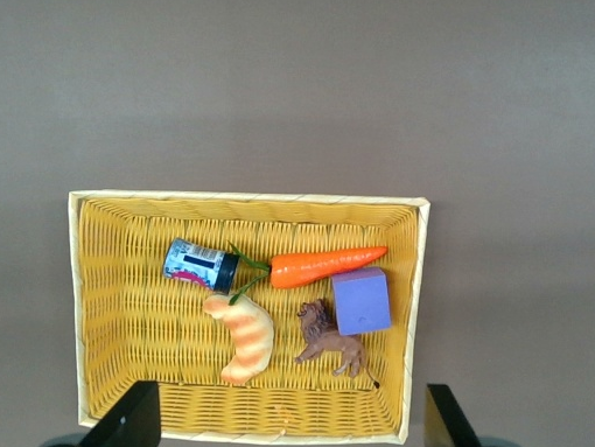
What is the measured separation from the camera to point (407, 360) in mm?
503

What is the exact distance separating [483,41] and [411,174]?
0.576ft

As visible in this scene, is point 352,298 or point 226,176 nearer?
point 352,298

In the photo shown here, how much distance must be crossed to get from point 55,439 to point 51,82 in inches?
18.06

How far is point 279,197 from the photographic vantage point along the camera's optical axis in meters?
0.481

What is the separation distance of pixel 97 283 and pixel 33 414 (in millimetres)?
228

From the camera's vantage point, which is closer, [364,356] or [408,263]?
[408,263]

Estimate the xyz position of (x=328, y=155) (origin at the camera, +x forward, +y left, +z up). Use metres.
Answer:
(0.543, -0.038, 0.081)

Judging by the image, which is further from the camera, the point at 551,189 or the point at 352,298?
the point at 551,189

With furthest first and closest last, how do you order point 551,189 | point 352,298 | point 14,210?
point 14,210
point 551,189
point 352,298

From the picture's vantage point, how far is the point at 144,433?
13.9 cm

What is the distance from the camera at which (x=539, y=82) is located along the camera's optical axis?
1.701 ft

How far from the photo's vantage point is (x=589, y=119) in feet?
1.710

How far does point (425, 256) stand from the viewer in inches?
21.79

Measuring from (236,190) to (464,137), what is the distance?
283 mm

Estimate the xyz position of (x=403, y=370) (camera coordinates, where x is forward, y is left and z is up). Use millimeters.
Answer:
(507, -121, -168)

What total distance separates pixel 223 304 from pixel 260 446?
214 mm

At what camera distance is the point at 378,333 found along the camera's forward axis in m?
0.556

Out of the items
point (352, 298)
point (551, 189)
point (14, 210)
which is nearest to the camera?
point (352, 298)

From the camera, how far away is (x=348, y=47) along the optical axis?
1.723 ft

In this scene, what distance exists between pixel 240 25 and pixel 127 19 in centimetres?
13.1

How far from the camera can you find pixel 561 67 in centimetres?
51.5

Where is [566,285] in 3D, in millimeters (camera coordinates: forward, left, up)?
(550, -343, -79)
